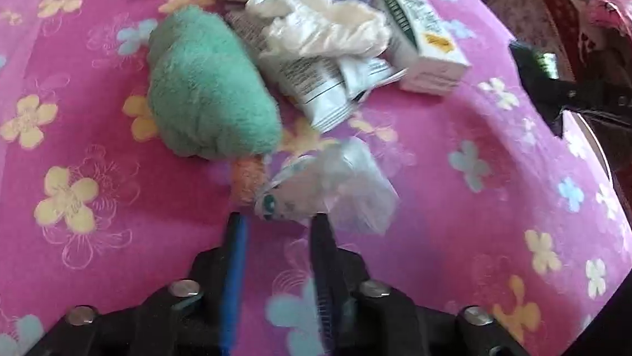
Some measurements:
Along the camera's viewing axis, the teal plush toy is 5.5 inches out.
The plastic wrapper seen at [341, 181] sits 4.9 inches from the camera.
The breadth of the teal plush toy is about 2.1 inches.
